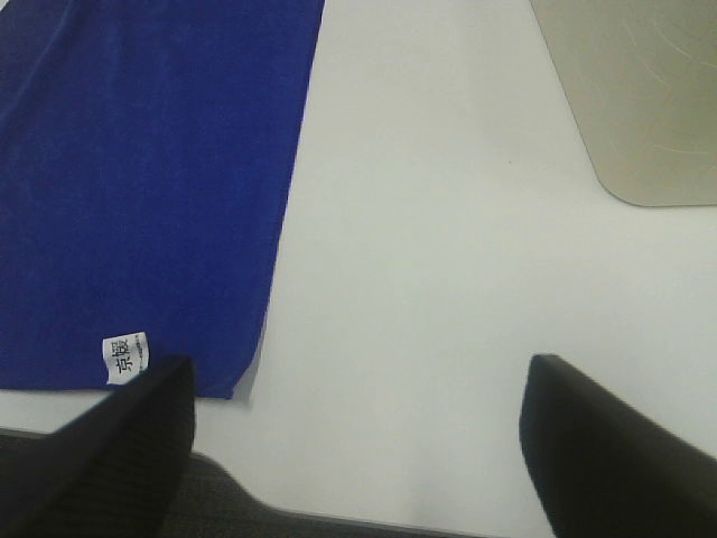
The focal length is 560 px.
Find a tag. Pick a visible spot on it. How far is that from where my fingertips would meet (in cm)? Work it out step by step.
Where the fingertips would meet: pixel (359, 395), depth: about 12.0 cm
Tag: pixel (124, 359), depth: about 34.3 cm
Forward = object depth - fingertip depth = 34.3 - 12.0 = 22.3 cm
Right of the fingertips: about -14.2 cm
Down from the fingertips: about 3.5 cm
Distance = sqrt(forward^2 + right^2 + down^2) = sqrt(22.3^2 + (-14.2)^2 + 3.5^2) = 26.7 cm
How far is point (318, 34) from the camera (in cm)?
53.8
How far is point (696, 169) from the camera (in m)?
0.381
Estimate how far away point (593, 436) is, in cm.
9.1
